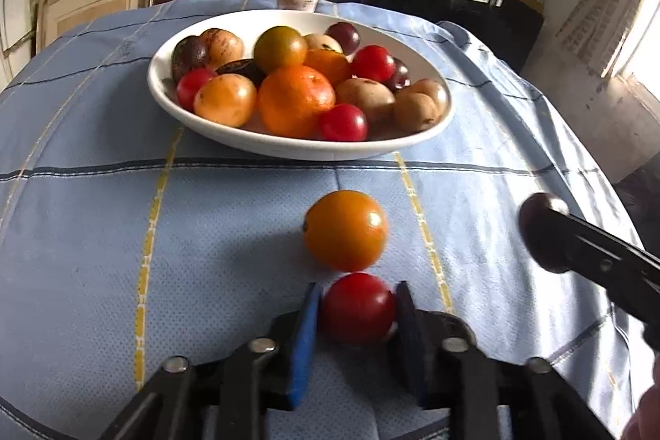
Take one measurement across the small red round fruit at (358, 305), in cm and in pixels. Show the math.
True span ≈ 3.1 cm
Edge pixels: (358, 271), (358, 345)
Span in the image = 345 - 271 = 74 px
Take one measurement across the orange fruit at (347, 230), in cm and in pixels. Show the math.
True span ≈ 3.8 cm
Edge pixels: (303, 230), (388, 230)
Span in the image = 388 - 303 = 85 px
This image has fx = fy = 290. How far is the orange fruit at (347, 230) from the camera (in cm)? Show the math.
Distance = focal length * true span / span in the image = 290 * 3.8 / 85 = 13.0 cm
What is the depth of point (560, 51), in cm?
104.3
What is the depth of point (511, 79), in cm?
42.0
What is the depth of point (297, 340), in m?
0.081
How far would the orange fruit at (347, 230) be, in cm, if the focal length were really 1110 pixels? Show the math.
Distance = focal length * true span / span in the image = 1110 * 3.8 / 85 = 49.6 cm
